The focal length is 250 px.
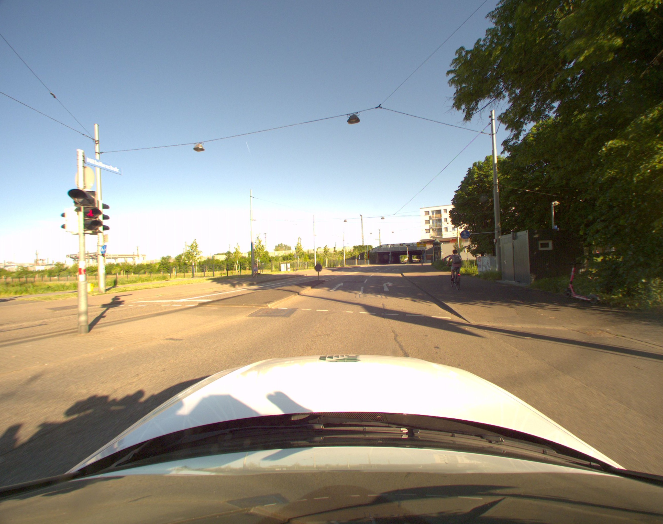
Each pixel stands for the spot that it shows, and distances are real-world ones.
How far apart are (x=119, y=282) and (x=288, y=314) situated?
28696mm

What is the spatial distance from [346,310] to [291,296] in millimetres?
4297

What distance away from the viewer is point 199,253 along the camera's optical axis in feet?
120

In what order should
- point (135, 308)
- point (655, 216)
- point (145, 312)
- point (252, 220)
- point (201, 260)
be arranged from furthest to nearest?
point (201, 260)
point (252, 220)
point (135, 308)
point (145, 312)
point (655, 216)

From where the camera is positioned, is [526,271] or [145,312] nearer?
[145,312]

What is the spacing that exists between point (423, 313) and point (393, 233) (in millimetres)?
58089

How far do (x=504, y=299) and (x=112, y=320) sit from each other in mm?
12203

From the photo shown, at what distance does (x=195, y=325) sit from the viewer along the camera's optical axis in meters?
6.15

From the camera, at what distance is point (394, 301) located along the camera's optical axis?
371 inches

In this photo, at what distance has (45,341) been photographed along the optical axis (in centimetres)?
499

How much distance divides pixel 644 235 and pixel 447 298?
5.24 metres

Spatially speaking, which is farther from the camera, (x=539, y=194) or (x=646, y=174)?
(x=539, y=194)

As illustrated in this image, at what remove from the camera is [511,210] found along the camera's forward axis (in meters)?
27.4

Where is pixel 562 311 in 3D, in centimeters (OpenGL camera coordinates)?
(603, -133, -662)

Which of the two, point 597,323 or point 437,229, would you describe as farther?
point 437,229

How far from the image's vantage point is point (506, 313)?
6789mm

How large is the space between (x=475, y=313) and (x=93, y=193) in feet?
33.0

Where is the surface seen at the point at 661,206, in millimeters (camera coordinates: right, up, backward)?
(8622, 1402, -6575)

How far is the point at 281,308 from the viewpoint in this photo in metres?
8.34

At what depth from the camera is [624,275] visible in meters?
6.93

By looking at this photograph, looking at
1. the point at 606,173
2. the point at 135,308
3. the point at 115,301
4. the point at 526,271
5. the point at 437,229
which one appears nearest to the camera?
the point at 606,173

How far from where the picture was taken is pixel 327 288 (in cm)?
1460

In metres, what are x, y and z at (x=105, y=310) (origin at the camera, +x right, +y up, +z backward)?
(-9.12, -1.96, -9.79)
